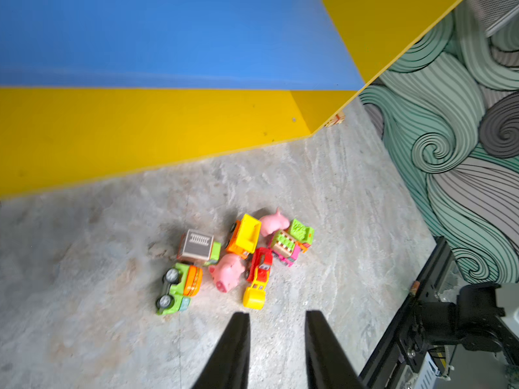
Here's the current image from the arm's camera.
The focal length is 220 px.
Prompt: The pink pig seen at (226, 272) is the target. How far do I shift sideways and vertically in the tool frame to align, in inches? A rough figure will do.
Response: It's 2 in to the left and 4 in down in the gripper's frame.

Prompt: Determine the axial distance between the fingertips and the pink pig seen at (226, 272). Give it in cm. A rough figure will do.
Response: 12 cm from the fingertips.

